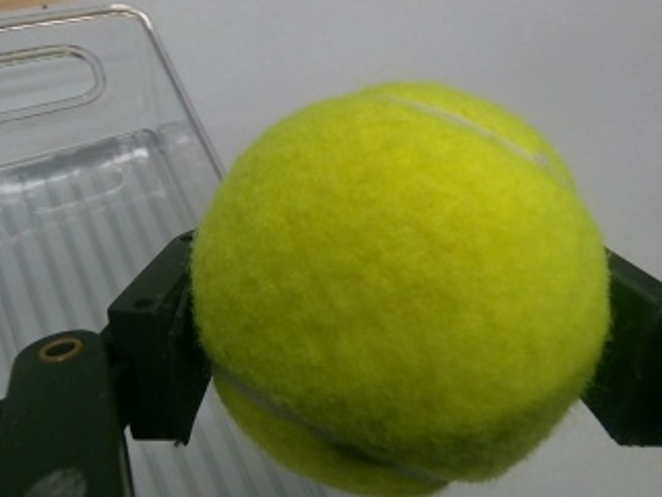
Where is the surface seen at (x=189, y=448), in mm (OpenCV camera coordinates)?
(-59, 83, 184)

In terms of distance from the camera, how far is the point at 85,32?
6.79 inches

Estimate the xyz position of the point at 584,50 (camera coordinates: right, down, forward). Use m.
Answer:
(0.206, -0.160, 0.360)

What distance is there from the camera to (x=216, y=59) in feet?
0.889

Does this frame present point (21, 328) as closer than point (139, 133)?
Yes

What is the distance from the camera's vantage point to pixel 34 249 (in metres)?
0.201

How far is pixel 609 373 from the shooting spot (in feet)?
0.267

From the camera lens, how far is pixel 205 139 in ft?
0.806

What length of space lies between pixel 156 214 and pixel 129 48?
75 mm

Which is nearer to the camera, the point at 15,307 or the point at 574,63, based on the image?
the point at 15,307

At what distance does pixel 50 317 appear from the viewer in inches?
7.54

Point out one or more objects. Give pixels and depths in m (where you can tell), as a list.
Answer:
- clear plastic tray (17, 239)
- yellow-green tennis ball (400, 280): 0.054 m

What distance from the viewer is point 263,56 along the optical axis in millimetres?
280

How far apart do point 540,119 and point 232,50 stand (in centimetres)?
21.5

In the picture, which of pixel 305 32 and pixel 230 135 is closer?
pixel 230 135

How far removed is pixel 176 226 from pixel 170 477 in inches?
4.39

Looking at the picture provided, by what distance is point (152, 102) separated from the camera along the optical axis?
23.8cm
